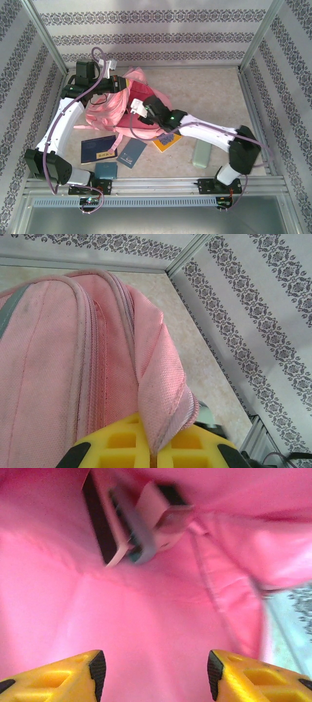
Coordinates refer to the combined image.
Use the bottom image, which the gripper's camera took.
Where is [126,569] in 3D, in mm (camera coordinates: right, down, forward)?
(-38, -23, 249)

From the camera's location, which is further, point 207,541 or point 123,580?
point 207,541

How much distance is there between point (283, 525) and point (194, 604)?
13.7 cm

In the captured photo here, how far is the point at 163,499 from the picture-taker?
235mm

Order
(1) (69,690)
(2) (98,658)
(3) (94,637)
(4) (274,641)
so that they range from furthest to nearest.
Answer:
(4) (274,641)
(3) (94,637)
(2) (98,658)
(1) (69,690)

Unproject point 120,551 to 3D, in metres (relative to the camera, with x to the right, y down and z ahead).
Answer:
(-0.041, -0.041, 0.219)

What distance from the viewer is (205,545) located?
13.01 inches

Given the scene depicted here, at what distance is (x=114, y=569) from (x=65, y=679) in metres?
0.188

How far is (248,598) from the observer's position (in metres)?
0.241

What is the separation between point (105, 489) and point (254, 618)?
24.8 cm

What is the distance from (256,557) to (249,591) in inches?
1.72

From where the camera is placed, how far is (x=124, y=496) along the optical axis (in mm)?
260

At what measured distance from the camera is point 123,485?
0.877 ft

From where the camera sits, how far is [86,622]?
191 mm

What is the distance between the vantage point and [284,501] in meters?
0.191

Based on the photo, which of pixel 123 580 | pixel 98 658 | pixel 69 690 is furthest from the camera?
pixel 123 580

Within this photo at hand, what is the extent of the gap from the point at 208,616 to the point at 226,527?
131mm

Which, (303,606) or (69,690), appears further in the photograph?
(303,606)

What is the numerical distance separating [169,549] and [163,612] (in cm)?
11.7

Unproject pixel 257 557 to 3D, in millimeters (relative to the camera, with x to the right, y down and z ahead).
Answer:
(125, -37, 235)

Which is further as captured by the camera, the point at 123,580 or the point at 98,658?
the point at 123,580

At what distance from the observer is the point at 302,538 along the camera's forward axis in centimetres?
18.8

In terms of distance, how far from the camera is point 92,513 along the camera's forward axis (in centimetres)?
25.6
